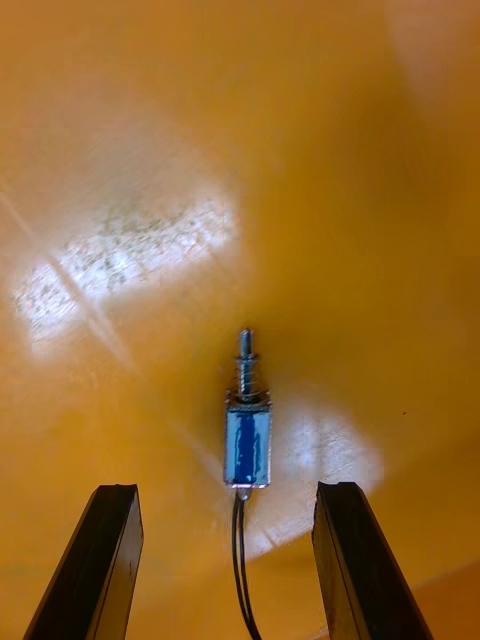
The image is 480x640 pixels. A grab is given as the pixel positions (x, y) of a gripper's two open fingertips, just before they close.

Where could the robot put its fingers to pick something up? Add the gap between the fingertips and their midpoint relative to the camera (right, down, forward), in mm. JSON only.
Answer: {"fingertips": [[194, 419], [299, 423]], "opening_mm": 37, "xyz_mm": [6, 39, 137]}

